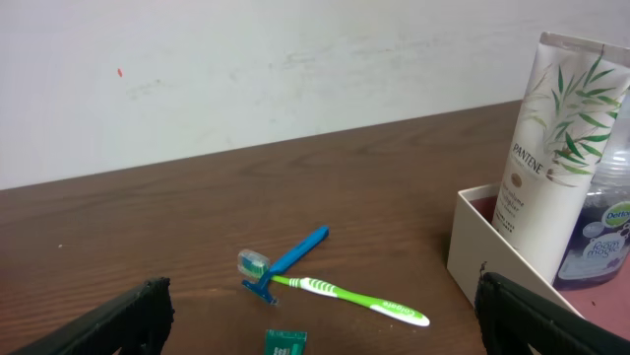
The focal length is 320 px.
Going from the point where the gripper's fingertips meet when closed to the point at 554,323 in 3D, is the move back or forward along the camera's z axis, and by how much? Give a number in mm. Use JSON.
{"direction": "back", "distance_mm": 35}

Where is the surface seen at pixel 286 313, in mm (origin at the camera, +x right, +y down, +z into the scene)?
(-28, 122, 290)

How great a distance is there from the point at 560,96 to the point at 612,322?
197 millimetres

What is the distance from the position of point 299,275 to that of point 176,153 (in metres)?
0.39

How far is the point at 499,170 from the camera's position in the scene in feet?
1.49

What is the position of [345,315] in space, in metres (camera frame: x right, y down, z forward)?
(0.024, 0.121, 0.283)

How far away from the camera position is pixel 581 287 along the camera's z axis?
0.894 ft

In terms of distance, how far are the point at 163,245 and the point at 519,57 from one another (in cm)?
70.4

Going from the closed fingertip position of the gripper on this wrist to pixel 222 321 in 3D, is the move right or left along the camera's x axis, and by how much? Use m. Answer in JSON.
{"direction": "left", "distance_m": 0.086}

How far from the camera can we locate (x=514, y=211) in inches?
8.48

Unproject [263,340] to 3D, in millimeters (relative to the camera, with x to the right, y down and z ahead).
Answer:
(-47, 137, 270)

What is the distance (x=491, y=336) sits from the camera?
0.253 feet

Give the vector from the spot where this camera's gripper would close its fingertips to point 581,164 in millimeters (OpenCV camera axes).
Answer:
(149, -42, 83)

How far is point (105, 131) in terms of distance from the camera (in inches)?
21.66

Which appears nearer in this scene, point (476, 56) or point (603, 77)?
point (603, 77)

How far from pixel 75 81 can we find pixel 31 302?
343 mm

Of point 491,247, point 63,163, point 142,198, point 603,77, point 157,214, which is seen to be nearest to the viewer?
point 603,77

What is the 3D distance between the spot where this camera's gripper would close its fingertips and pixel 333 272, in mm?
240

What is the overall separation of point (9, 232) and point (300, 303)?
0.45 meters

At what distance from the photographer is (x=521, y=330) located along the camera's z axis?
0.07 metres

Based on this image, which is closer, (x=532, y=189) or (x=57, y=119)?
(x=532, y=189)

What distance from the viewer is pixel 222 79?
0.54 m

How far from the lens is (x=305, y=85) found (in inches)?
22.56

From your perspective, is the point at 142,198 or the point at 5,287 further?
the point at 142,198

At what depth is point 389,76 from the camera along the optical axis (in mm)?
593

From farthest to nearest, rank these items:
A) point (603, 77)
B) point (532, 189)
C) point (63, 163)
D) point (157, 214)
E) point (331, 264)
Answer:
point (63, 163) → point (157, 214) → point (331, 264) → point (532, 189) → point (603, 77)

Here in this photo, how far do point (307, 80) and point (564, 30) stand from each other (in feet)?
1.67
